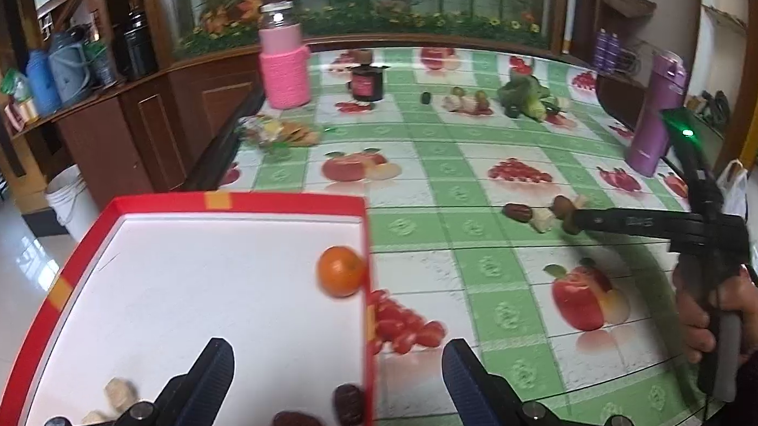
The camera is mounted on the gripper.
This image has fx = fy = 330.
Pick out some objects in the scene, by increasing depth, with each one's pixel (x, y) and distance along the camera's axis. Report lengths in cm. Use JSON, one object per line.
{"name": "orange fruit", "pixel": [341, 271], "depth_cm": 22.4}
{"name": "dried red date", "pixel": [522, 213], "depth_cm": 28.8}
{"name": "pink bottle", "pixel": [283, 57], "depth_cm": 45.3}
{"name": "green broccoli", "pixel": [525, 93], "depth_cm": 46.7}
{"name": "white bucket", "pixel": [67, 194], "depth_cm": 130.6}

